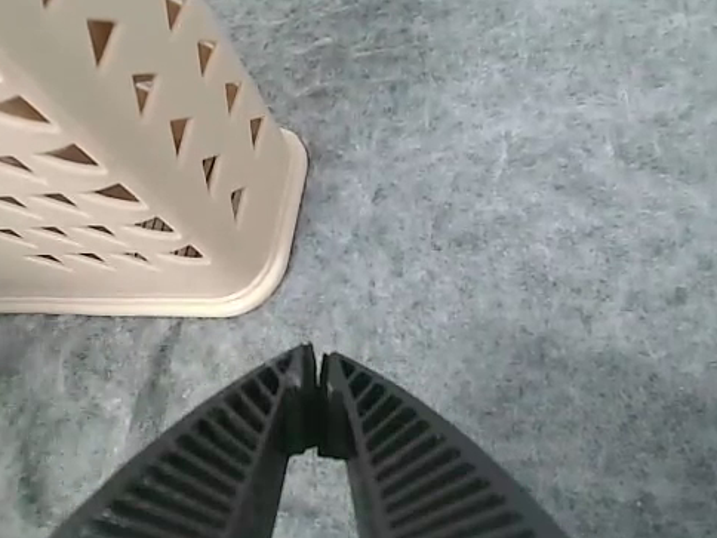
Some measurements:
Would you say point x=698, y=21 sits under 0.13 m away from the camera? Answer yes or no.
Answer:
no
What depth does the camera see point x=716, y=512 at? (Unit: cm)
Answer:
around 15.1 cm
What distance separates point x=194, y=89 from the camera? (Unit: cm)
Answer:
around 17.3 cm
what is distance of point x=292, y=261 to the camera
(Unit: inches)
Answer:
around 8.5 in
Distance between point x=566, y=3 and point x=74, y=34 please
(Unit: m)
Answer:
around 0.166 m
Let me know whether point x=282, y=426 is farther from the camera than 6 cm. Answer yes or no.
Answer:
yes
